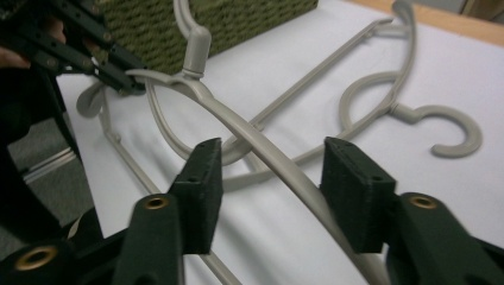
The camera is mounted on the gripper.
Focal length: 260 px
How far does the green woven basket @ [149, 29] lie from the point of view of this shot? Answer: 33.8 centimeters
